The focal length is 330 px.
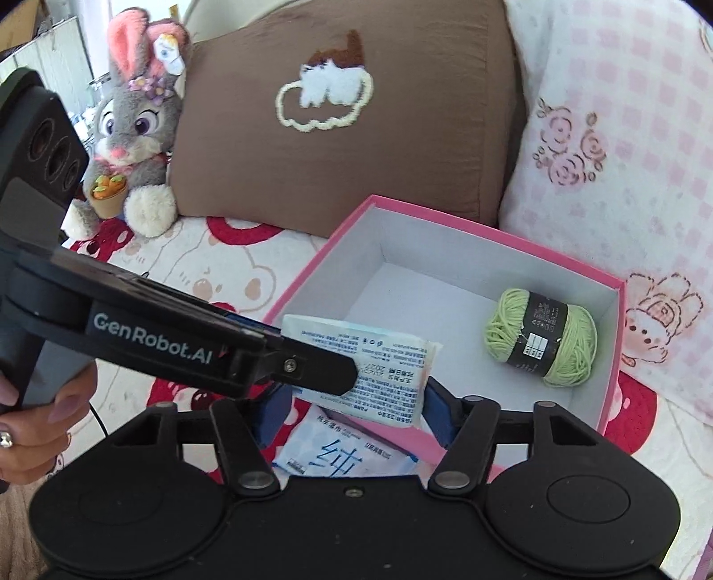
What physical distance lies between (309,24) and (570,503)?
458 mm

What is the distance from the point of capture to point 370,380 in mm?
138

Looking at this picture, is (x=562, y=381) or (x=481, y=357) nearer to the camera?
(x=562, y=381)

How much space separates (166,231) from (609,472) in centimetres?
71.0

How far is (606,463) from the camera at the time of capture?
5.0 cm

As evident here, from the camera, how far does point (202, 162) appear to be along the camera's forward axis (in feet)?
1.586

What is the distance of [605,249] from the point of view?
24.5 cm

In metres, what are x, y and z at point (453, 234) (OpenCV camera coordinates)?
(0.101, -0.076, 0.327)

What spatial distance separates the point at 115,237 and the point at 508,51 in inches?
31.79

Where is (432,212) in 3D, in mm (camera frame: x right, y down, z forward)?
(77, -96, 320)

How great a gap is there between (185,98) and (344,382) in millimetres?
625

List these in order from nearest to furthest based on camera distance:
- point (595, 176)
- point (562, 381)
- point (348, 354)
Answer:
point (348, 354), point (595, 176), point (562, 381)

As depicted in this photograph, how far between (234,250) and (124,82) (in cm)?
43.0

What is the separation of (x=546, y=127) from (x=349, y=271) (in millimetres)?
260

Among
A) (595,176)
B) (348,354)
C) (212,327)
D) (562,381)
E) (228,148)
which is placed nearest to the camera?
(212,327)

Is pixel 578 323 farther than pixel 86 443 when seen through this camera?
No

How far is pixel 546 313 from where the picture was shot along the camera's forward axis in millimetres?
259

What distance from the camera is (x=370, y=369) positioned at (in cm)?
13.8

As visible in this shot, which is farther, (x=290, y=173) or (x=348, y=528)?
(x=290, y=173)

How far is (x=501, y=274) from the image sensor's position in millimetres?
331

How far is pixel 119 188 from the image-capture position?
0.518 metres

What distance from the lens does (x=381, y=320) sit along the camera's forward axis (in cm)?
37.4

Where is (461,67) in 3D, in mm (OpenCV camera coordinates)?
(97, -221, 236)
